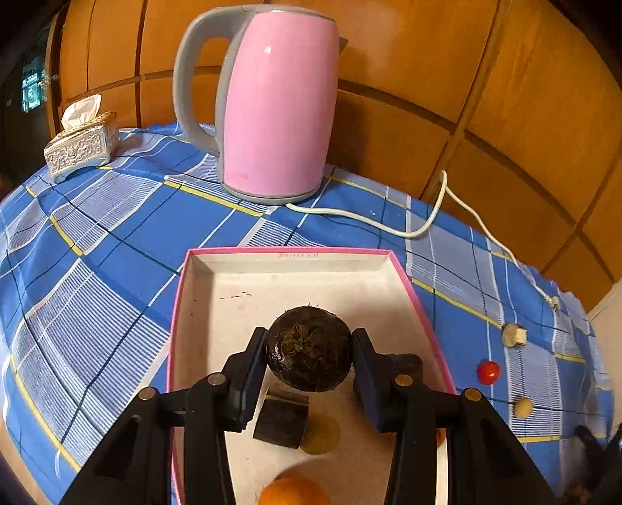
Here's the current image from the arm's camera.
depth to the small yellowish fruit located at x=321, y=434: 119 mm
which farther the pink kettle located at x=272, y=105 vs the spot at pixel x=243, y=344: the pink kettle located at x=272, y=105
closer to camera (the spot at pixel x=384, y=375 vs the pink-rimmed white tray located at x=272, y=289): the spot at pixel x=384, y=375
